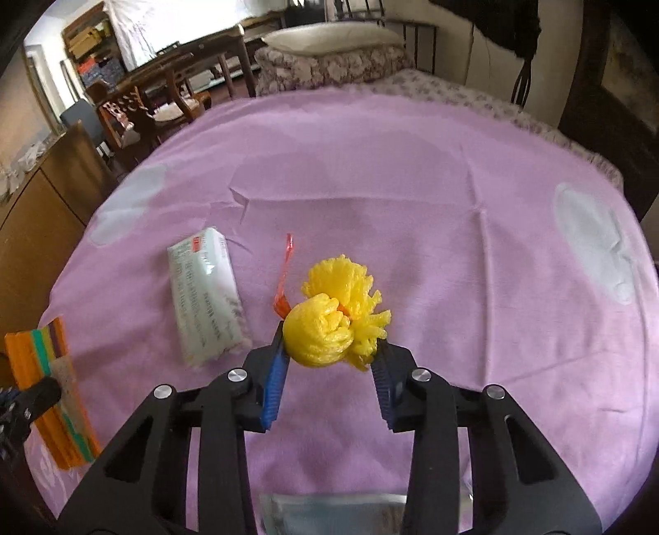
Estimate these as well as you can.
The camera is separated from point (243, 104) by 0.38 metres.
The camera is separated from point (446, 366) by 0.12 metres.
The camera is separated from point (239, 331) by 0.14 metres.
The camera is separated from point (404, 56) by 1.01 metres.
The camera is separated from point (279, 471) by 0.10 metres.
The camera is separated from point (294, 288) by 0.16 metres.
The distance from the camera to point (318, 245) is 0.18 metres.
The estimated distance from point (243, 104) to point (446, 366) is 0.49 metres.
